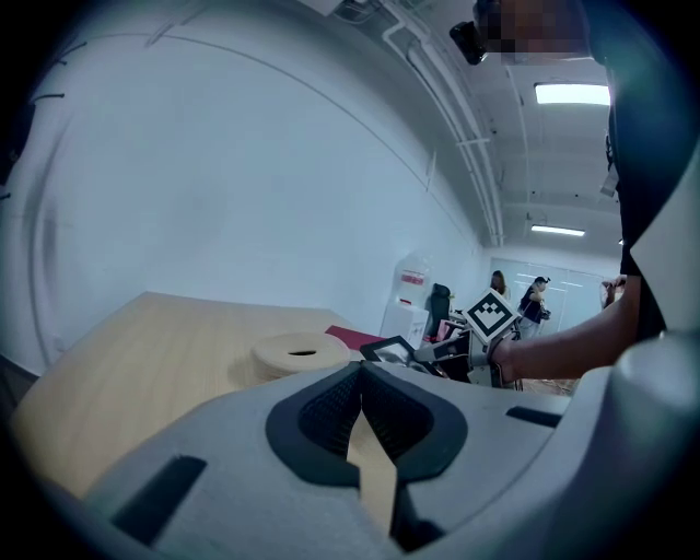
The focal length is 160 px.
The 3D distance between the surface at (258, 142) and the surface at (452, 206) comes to two hundred sixty-one centimetres.
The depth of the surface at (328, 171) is ninety-two centimetres.
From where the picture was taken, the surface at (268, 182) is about seventy-three centimetres away.
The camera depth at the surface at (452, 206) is two hundred twenty-three centimetres.
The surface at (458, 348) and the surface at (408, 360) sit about ten centimetres from each other.
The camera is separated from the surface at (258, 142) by sixty-four centimetres.
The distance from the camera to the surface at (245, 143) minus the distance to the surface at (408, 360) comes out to thirty centimetres.
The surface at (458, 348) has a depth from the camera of twenty-five centimetres.
